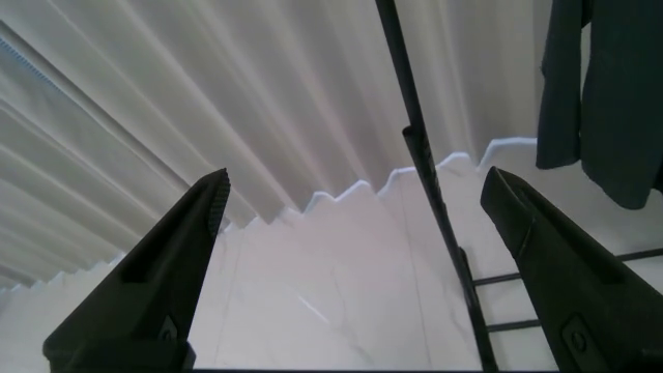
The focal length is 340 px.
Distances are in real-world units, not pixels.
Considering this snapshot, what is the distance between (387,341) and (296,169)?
75.6 cm

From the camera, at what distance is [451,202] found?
1.27 meters

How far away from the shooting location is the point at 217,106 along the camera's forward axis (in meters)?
1.15

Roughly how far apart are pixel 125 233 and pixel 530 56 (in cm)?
189.6

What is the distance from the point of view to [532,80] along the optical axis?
3.532 feet

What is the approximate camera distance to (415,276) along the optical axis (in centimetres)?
114.8

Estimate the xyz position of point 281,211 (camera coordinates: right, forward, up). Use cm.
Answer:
(-22.6, 157.7, -10.7)

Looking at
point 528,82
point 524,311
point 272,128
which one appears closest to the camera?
point 524,311

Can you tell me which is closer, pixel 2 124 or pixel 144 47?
pixel 144 47

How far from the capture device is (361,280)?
1221 mm

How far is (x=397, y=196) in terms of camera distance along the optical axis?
1389mm

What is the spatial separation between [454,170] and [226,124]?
90.1cm

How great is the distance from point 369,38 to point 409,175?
61.0 centimetres

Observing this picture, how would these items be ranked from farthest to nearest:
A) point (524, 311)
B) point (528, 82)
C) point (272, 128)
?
point (272, 128)
point (528, 82)
point (524, 311)

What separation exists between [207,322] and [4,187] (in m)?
1.06

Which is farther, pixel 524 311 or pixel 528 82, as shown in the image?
pixel 528 82

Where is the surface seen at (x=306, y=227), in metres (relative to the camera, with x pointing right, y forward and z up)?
(-0.102, 1.475, -0.168)

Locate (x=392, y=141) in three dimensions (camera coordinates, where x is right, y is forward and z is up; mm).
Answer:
(251, 1344, 191)

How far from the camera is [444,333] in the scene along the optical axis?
3.288 feet

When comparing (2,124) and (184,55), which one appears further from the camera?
(2,124)

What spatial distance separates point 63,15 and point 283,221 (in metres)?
1.04

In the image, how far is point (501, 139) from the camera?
1.30 meters

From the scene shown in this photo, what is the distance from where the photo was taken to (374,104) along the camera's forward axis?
1212mm
